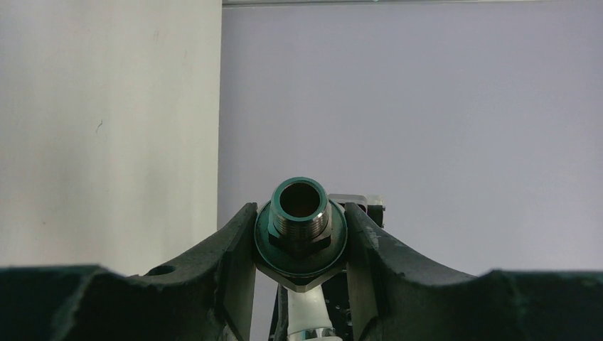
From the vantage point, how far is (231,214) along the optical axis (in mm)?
737

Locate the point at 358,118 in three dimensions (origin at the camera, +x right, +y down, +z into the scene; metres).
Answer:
(0.121, -0.126, 0.724)

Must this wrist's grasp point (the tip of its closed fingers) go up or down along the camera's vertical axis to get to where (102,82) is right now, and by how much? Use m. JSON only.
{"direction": "up", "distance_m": 0.116}

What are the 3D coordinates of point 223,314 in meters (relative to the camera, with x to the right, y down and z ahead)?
(-0.022, 0.038, 0.080)

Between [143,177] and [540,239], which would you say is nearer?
[143,177]

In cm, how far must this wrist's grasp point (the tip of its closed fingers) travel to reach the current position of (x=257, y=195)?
59.8

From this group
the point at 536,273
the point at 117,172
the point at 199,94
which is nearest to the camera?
the point at 536,273

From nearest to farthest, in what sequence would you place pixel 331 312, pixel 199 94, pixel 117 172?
pixel 331 312, pixel 117 172, pixel 199 94

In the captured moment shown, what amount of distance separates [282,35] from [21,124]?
1.982 ft

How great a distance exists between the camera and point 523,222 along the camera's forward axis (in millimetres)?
686

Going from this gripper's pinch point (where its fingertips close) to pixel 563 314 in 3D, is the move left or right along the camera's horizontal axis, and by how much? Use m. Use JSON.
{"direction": "right", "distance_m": 0.028}

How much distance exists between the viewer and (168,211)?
0.47 metres

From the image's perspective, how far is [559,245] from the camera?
0.68 meters

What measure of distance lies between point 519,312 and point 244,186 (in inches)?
28.57

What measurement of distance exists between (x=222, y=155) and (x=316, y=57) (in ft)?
1.07

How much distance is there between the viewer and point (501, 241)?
2.258ft

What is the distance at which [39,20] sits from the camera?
0.26 m

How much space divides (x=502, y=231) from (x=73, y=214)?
0.78m

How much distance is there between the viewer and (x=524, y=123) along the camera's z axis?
2.274 feet

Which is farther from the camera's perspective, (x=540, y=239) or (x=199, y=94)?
(x=540, y=239)

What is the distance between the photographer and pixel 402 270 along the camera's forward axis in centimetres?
7.1

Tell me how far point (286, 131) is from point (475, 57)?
47.2cm

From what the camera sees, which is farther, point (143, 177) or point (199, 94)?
point (199, 94)

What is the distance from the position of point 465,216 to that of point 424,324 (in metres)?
0.73

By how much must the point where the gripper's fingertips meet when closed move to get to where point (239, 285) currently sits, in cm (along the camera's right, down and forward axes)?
(-2.0, 1.8, -5.0)

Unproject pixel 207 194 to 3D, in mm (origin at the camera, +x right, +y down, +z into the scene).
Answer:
(-202, 47, 630)

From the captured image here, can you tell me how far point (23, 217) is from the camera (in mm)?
246
